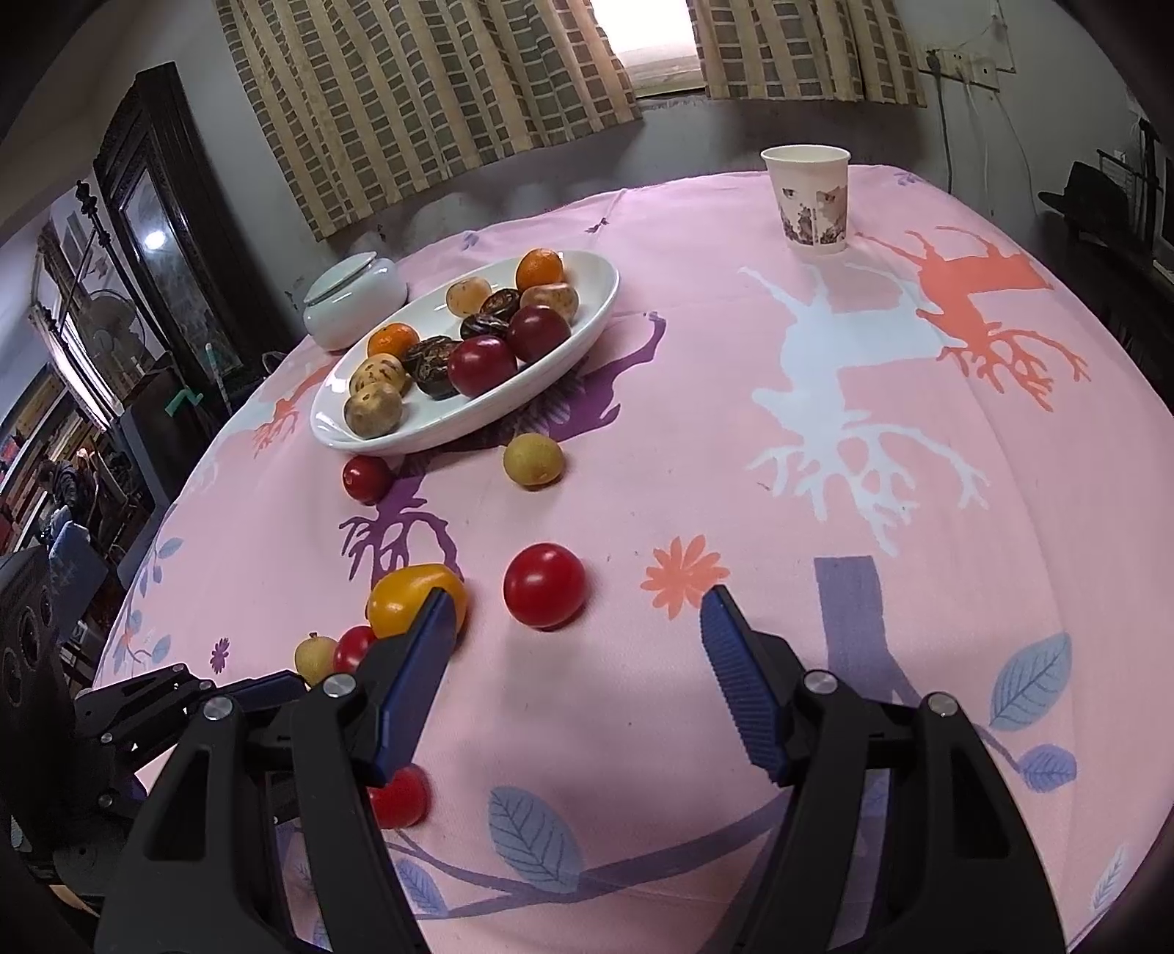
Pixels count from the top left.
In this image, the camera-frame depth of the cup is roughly 24.0 cm.
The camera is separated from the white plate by 22.6 cm.
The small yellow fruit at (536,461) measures 2.9 cm across.
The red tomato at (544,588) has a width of 3.0 cm.
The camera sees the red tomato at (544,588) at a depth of 15.6 cm.
